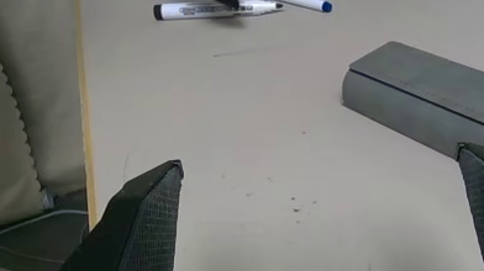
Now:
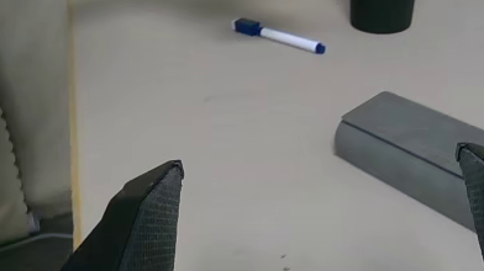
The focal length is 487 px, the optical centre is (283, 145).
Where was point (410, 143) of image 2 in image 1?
[418, 88]
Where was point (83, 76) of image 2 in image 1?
[91, 39]
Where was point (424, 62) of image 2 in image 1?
[431, 17]
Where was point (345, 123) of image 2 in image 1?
[352, 72]
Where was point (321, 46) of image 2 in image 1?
[328, 4]
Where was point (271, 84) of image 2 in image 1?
[278, 41]
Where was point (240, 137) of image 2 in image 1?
[248, 91]
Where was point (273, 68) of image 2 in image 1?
[280, 27]
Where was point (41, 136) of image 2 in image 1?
[51, 114]
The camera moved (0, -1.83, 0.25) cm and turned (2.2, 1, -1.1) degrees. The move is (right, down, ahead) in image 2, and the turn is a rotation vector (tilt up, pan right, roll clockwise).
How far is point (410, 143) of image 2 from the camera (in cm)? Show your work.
Match in image 1: (418, 88)
Lens distortion: small
With the camera's turn undone = (418, 88) rotated by (-2.2, -1, 1.1) degrees = (409, 110)
Parallax in y = 110 − 143 = -33 px
Pixels from centre = 110 − 145 = -35 px
Depth = (focal length × move down − pixels from centre × move ahead) / parallax = (487 × (-1.83) − (-35) × 0.25) / (-33) = (-891.21 − (-8.75)) / (-33) = -882.46 / (-33) = 26.7 cm
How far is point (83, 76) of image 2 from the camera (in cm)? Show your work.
Match in image 1: (91, 39)
Lens distortion: small
With the camera's turn undone = (91, 39) rotated by (-2.2, -1, 1.1) degrees = (85, 54)
Parallax in y = 54 − 76 = -22 px
Pixels from centre = 54 − 145 = -91 px
Depth = (focal length × move down − pixels from centre × move ahead) / parallax = (487 × (-1.83) − (-91) × 0.25) / (-22) = (-891.21 − (-22.75)) / (-22) = -868.46 / (-22) = 39.5 cm
